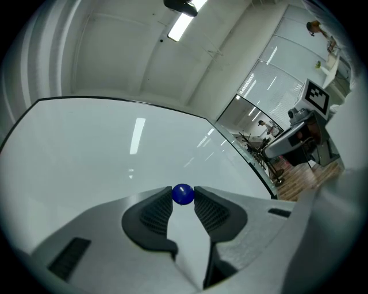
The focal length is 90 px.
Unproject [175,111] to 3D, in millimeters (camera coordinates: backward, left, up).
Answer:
(-549, 58, 226)

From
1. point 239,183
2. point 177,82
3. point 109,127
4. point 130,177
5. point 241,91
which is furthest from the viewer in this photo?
point 177,82

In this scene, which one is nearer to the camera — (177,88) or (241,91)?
(241,91)

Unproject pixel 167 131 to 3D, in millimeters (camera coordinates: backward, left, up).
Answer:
(-343, 65, 56)

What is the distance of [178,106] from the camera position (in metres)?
2.305

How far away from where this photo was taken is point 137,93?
1.620 m

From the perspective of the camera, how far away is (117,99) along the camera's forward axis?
0.331 m

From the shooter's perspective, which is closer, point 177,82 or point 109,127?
point 109,127

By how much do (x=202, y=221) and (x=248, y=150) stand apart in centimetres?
261.8

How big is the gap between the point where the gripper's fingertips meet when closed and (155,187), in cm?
10.1

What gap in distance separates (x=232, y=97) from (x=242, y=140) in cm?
118.9

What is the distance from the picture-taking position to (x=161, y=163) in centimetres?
22.6

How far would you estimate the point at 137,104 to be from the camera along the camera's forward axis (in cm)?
38.4

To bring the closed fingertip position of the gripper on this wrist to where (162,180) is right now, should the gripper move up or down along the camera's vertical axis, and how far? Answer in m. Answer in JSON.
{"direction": "down", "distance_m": 0.030}

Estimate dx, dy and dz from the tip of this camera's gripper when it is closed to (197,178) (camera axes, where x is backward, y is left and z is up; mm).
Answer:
(-141, -33, -46)

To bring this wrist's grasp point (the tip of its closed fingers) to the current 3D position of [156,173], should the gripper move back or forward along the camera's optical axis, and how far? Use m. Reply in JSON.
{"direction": "forward", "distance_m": 0.087}

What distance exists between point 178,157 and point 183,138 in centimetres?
11.6

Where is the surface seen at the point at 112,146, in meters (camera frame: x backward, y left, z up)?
(-0.179, 0.179, -0.003)

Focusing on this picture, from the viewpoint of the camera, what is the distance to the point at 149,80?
164.1 centimetres

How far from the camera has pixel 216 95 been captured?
2171 mm

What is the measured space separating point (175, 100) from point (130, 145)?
267.0 cm

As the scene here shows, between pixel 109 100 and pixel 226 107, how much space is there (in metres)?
2.437

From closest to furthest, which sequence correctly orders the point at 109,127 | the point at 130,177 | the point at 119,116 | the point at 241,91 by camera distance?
1. the point at 130,177
2. the point at 109,127
3. the point at 119,116
4. the point at 241,91

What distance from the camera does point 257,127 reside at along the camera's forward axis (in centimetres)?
211.0

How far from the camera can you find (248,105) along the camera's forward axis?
5.855 feet

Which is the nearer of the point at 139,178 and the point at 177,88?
the point at 139,178

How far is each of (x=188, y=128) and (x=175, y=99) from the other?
2420 millimetres
